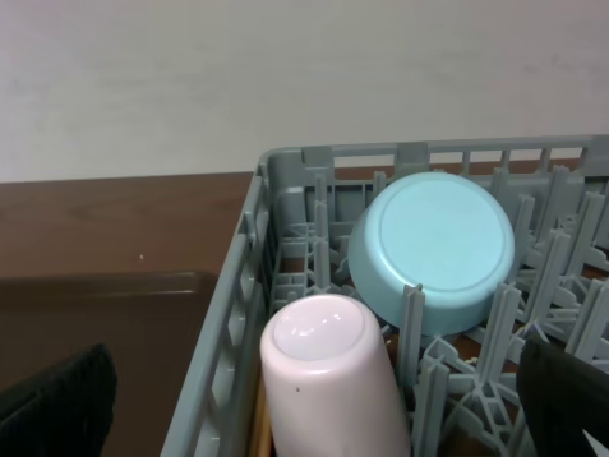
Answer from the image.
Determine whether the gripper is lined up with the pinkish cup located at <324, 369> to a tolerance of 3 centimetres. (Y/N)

N

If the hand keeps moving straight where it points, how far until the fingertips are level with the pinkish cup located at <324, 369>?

2.4 inches

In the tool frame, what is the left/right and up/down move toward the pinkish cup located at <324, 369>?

0.3 inches right, 2.2 inches down

